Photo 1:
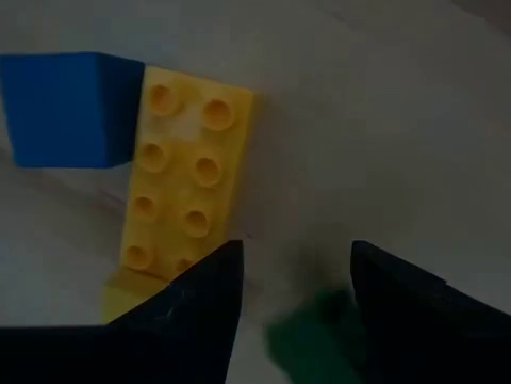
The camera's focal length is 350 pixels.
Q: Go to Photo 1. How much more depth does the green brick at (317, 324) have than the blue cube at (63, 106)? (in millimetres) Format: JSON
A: {"estimate_mm": 31}
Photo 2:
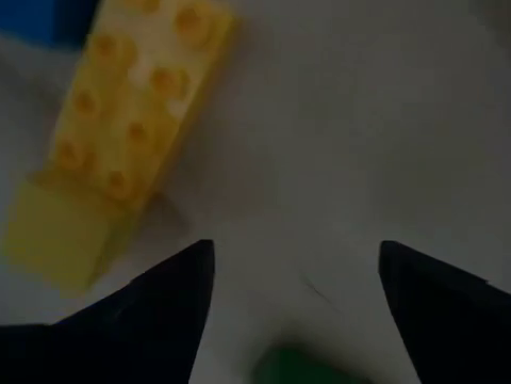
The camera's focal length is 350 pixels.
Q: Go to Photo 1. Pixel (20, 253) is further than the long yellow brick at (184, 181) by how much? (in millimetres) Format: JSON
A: {"estimate_mm": 44}
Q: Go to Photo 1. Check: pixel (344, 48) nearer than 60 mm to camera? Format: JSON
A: {"estimate": false}
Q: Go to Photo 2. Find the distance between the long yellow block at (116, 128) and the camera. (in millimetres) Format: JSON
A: {"estimate_mm": 96}
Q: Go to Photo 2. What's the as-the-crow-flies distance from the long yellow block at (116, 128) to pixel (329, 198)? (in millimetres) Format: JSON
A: {"estimate_mm": 70}
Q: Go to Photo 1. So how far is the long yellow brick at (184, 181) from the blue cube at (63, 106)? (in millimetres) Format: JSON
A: {"estimate_mm": 38}
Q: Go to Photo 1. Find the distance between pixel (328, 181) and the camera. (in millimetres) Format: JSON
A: {"estimate_mm": 118}
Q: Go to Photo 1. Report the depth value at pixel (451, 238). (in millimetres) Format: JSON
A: {"estimate_mm": 116}
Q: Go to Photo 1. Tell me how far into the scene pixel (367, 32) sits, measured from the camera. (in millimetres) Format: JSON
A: {"estimate_mm": 105}
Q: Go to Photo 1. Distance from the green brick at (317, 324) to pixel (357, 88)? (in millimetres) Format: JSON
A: {"estimate_mm": 84}
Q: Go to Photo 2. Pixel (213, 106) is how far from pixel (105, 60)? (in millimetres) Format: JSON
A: {"estimate_mm": 34}
